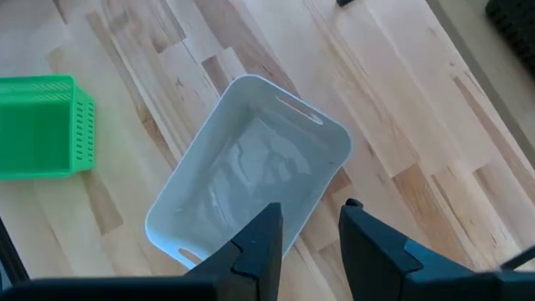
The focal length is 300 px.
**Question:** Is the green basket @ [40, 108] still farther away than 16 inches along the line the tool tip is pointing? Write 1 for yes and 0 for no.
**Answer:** 0

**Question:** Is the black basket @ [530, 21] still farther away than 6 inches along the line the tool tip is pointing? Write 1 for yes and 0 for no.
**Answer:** 0

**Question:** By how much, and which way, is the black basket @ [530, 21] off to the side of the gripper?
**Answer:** right 5.8 inches

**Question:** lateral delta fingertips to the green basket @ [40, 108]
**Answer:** left 12.7 inches

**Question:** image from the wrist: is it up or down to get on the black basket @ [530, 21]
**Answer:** up

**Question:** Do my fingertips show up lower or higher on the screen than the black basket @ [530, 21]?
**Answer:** lower

